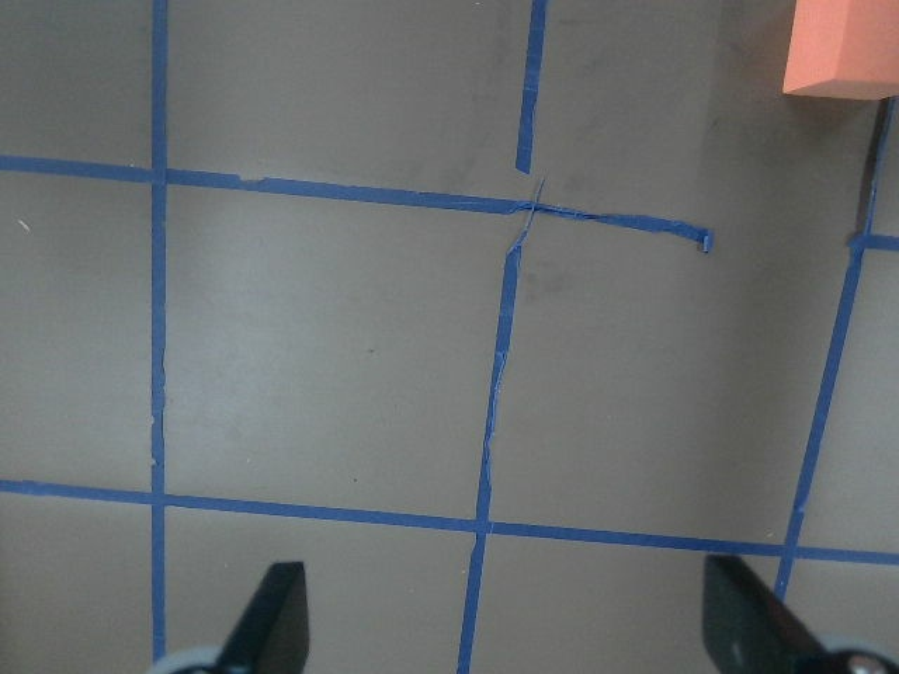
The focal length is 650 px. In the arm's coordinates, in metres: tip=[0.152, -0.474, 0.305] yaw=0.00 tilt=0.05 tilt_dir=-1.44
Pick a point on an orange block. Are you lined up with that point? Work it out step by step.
Orange block: pixel (843, 49)
Spot straight below the gripper: (469, 354)
Offset right in the picture ≈ 0.216 m
Offset up in the picture ≈ 0.185 m
Picture right, in the arm's axes = (cos(yaw), sin(yaw)) = (cos(0.00), sin(0.00)) = (1.000, 0.000)
Picture up, in the arm's axes = (-sin(yaw), cos(yaw)) = (0.000, 1.000)
Move = offset right × picture right + offset up × picture up = 0.216 × (1.000, 0.000) + 0.185 × (0.000, 1.000) = (0.216, 0.185) m
New position = tip + move = (0.152, -0.474) + (0.216, 0.185) = (0.368, -0.289) m
Length of the move = √(0.216² + 0.185²) = 0.284 m
Lined up (within 0.02 m)? 0.284 ≥ 0.02, so no
